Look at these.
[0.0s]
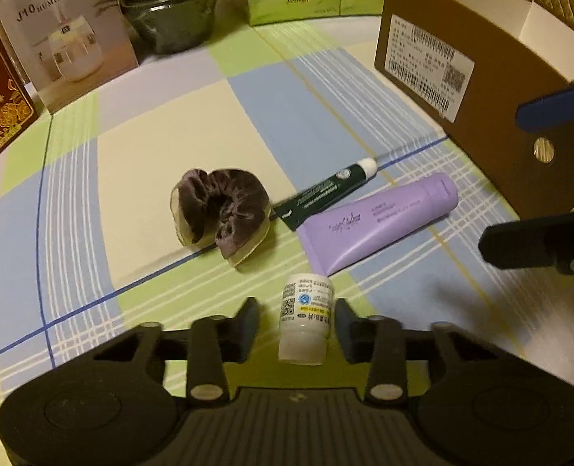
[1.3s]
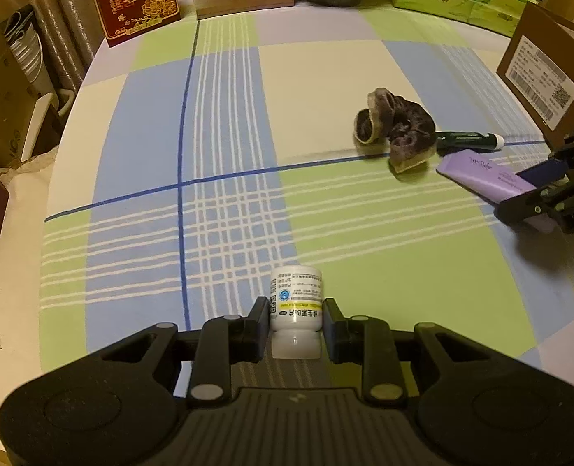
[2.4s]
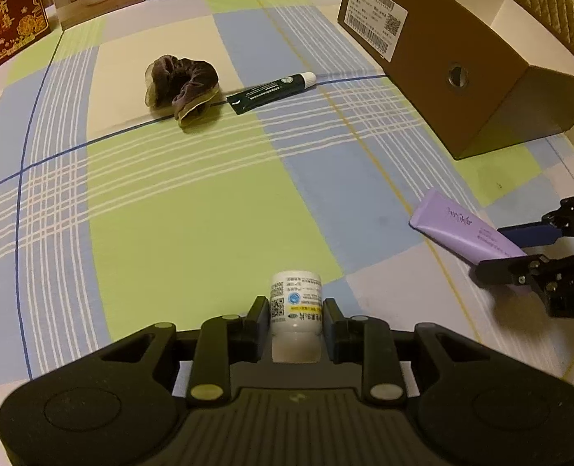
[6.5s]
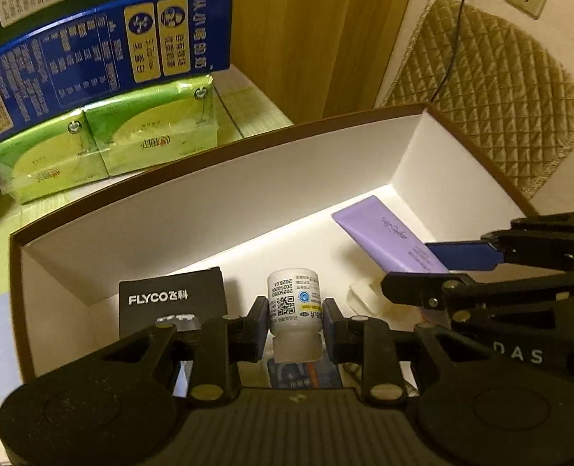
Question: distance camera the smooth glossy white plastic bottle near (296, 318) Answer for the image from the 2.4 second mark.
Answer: 13.9 cm or so.

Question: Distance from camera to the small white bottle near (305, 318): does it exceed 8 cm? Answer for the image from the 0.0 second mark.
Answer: yes

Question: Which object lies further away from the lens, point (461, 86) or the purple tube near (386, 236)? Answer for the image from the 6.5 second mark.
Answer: Point (461, 86) is the more distant one.

